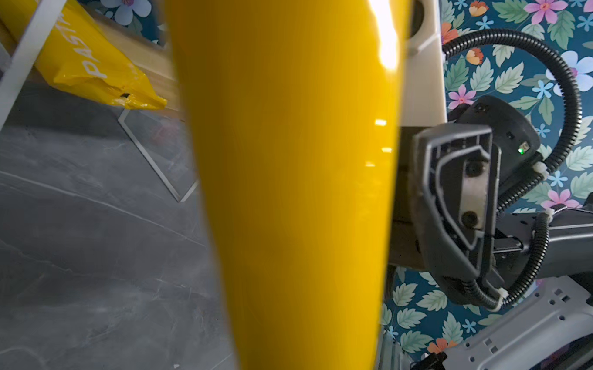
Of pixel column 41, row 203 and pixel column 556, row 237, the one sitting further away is pixel column 41, row 203.
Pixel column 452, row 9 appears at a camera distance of 26.1 inches.
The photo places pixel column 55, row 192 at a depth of 14.6 inches.
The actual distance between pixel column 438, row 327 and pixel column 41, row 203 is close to 30.6 inches.
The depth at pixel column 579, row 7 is 22.4 inches.
